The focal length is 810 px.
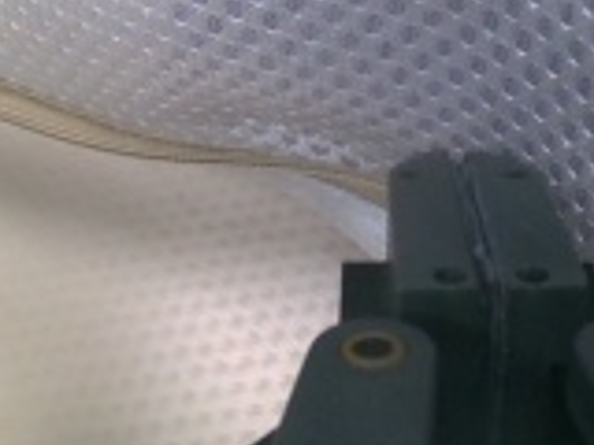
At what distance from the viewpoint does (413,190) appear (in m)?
0.095

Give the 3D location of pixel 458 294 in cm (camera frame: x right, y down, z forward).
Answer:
(1.6, 0.7, 7.8)

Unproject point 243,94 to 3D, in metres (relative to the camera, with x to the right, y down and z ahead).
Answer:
(-0.009, -0.022, 0.139)

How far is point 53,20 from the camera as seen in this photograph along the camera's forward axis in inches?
6.33

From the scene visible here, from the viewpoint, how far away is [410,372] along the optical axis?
0.068 m

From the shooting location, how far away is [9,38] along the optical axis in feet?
0.555

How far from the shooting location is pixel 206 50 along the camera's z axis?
0.137 meters

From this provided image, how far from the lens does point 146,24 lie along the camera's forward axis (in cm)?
15.0

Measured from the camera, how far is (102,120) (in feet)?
0.545

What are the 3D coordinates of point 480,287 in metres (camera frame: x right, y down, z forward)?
(0.018, 0.006, 0.080)

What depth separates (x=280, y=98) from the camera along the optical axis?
135 millimetres

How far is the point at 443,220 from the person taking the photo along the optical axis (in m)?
0.089
